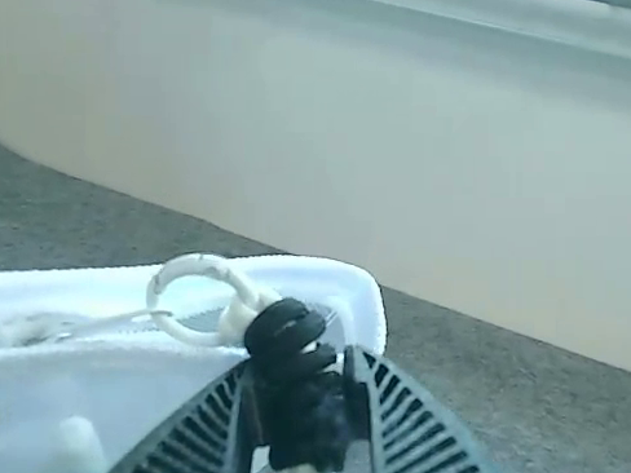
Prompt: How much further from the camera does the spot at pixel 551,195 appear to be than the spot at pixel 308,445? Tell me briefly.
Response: 412 millimetres.

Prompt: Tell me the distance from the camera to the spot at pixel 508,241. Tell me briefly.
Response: 553 millimetres or so.

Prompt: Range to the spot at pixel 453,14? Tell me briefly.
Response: The camera is 502 millimetres from the spot at pixel 453,14.

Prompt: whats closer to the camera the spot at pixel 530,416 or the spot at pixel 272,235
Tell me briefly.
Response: The spot at pixel 530,416 is closer.

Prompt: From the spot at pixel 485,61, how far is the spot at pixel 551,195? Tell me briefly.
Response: 135 millimetres

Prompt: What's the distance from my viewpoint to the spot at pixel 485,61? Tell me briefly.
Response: That's 505 millimetres.

